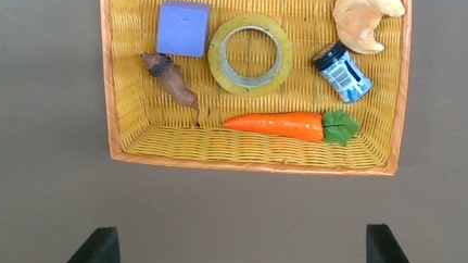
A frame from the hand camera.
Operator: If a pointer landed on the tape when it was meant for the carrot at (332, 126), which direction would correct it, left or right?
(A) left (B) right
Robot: (B) right
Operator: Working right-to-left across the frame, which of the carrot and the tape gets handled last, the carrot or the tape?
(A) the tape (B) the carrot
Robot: (A) the tape
